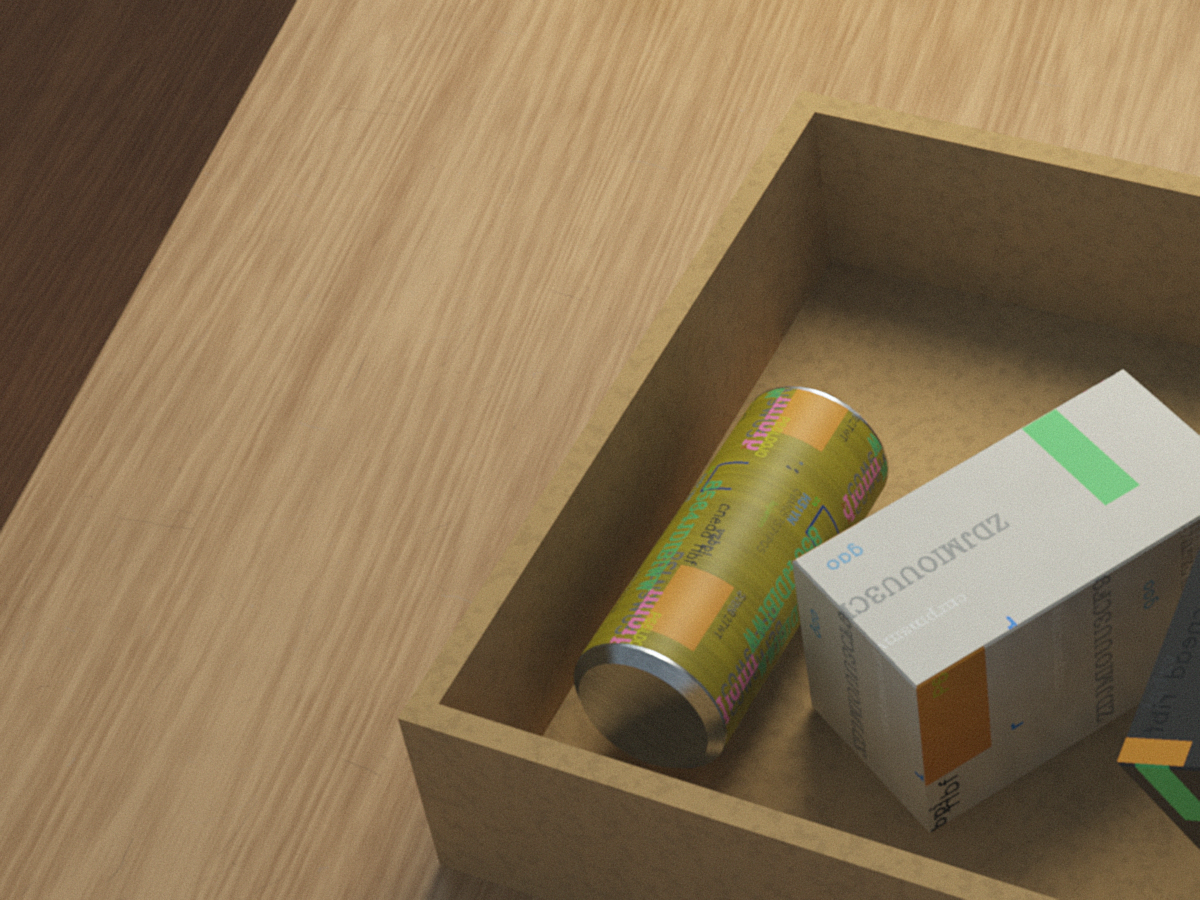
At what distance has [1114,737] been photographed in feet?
3.27

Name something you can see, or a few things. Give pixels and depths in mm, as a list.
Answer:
- box (1005, 599): 946 mm

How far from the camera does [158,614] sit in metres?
1.09

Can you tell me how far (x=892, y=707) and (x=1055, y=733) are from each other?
64 millimetres

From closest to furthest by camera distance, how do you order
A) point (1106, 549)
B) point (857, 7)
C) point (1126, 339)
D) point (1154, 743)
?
point (1154, 743) → point (1106, 549) → point (1126, 339) → point (857, 7)

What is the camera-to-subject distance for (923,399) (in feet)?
3.63

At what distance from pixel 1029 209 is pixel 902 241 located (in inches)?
2.29

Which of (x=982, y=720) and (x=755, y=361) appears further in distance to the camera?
(x=755, y=361)

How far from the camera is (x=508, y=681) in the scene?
3.252 feet

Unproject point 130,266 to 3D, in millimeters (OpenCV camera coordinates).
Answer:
(-324, -127, 2177)

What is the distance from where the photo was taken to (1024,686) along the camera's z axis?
959 millimetres

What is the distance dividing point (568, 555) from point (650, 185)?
241 millimetres

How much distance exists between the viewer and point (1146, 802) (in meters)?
0.98

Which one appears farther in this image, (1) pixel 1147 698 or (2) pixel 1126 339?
(2) pixel 1126 339

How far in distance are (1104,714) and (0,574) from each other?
0.39 meters

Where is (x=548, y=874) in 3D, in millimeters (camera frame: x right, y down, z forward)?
(-16, 131, 973)

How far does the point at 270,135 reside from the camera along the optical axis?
4.124ft

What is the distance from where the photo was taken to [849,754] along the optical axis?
1.00 meters
